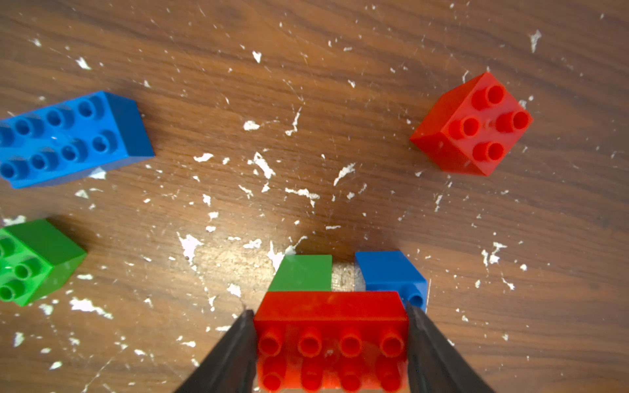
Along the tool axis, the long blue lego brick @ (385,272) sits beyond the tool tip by 2.9 cm.
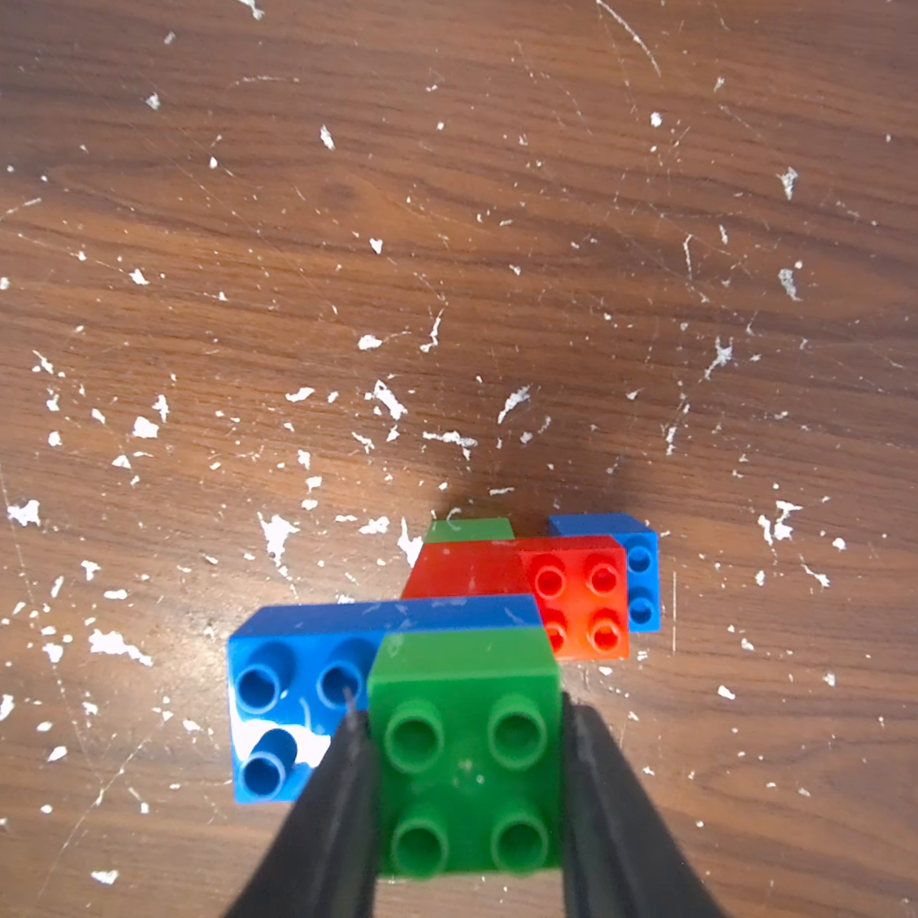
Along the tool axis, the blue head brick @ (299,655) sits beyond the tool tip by 1.6 cm.
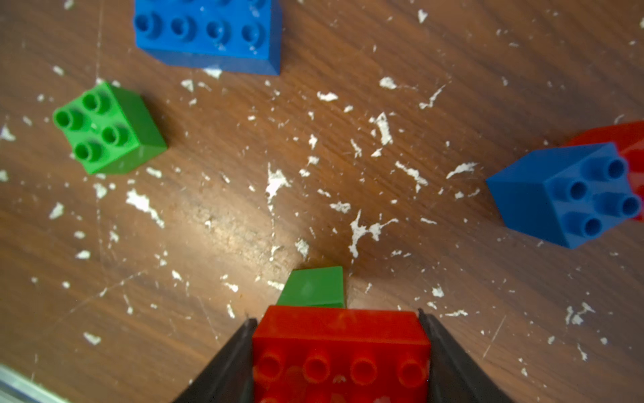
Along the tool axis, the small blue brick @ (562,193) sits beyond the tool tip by 2.2 cm.
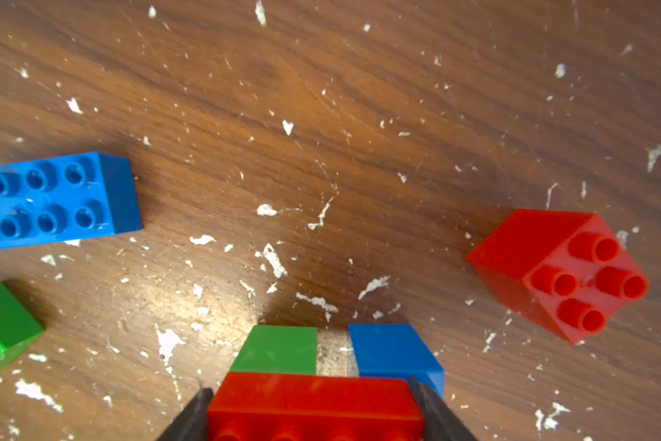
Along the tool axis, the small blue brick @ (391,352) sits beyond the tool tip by 2.2 cm.
